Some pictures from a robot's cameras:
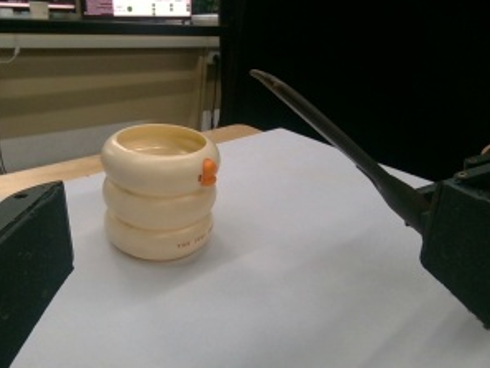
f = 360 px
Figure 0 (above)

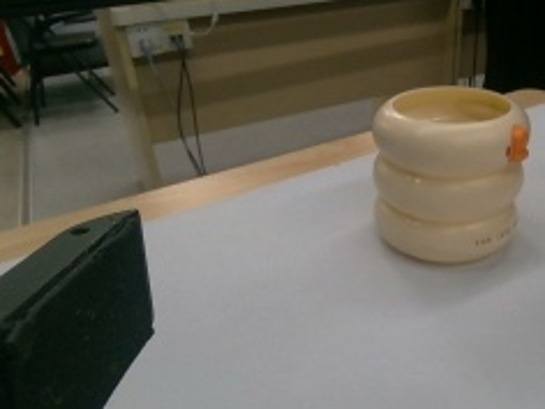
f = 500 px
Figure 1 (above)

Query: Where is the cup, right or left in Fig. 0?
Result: left
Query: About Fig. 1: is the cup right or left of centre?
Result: right
